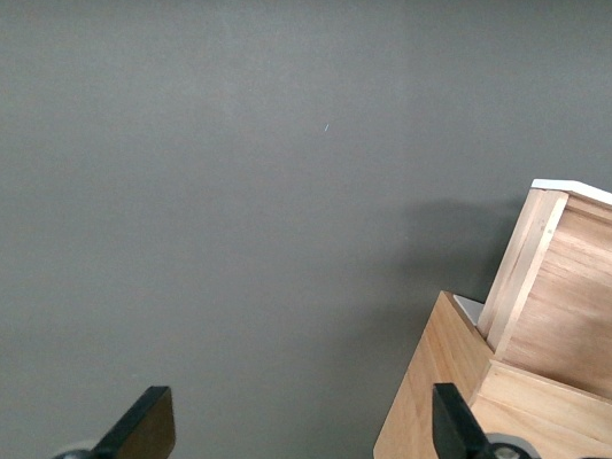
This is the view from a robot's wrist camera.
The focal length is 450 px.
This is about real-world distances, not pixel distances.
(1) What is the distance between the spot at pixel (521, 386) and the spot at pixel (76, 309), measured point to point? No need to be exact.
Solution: The distance from the spot at pixel (521, 386) to the spot at pixel (76, 309) is 567 mm.
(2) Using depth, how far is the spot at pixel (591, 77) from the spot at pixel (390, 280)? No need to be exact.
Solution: The vector from the spot at pixel (591, 77) to the spot at pixel (390, 280) has a length of 341 mm.
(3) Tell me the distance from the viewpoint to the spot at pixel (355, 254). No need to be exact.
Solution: By my estimate, the spot at pixel (355, 254) is 575 mm from the camera.
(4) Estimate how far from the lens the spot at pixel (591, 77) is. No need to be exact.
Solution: Relative to the camera, the spot at pixel (591, 77) sits at a depth of 507 mm.
